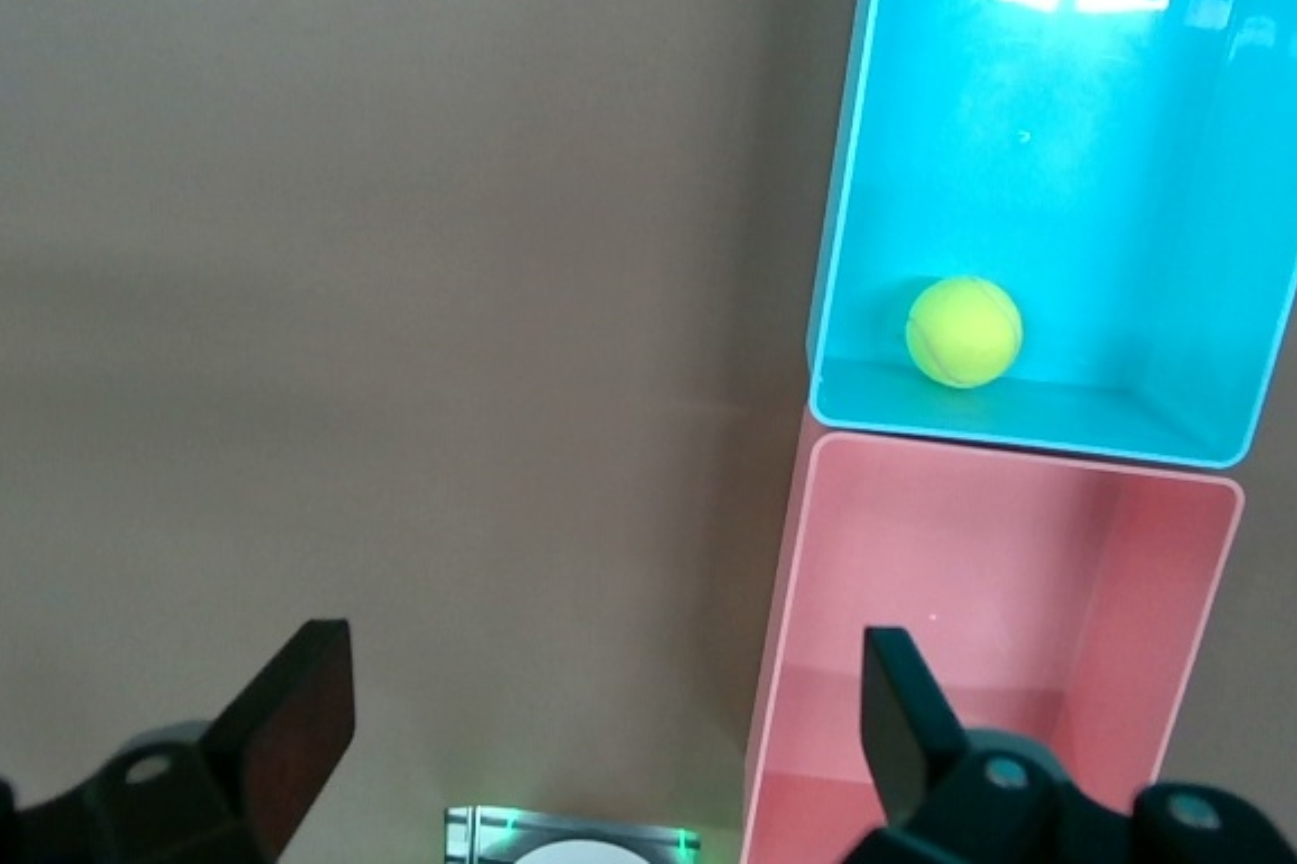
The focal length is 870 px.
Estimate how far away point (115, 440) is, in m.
0.594
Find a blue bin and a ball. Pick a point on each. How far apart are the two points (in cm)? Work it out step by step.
Blue bin: at (1118, 12), depth ≈ 50.6 cm
Ball: at (963, 326), depth ≈ 49.9 cm
Offset across the image ≈ 20.8 cm
Depth offset = 50.6 − 49.9 = 0.7 cm
Total distance = √(offset across the image² + depth offset²) = √(20.8² + 0.7²) = 20.8 cm
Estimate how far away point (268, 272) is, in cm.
56.0
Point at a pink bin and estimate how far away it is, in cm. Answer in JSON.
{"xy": [1053, 582], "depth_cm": 59.6}
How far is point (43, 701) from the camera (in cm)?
65.1
